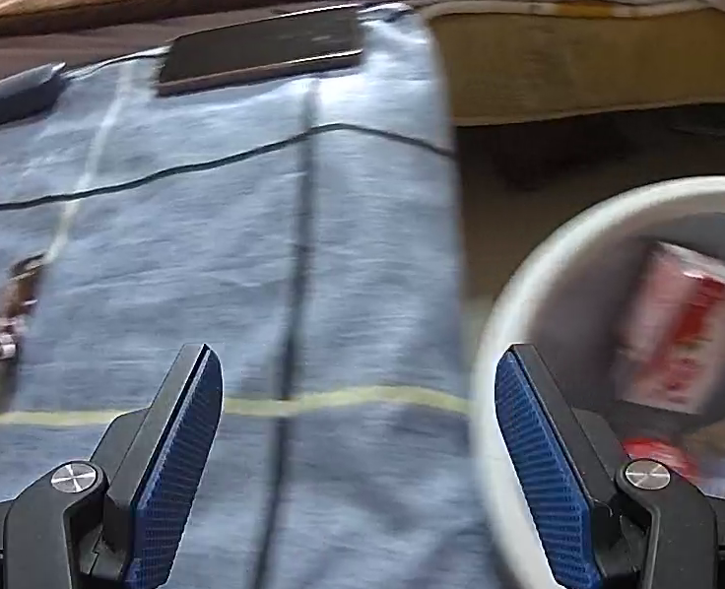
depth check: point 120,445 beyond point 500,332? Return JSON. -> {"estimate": false}
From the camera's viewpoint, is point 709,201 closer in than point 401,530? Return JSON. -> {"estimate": false}
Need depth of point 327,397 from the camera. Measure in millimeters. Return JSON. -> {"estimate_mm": 225}
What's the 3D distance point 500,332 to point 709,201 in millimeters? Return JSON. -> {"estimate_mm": 130}
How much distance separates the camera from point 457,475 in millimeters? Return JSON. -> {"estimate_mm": 207}
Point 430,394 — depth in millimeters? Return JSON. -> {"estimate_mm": 225}
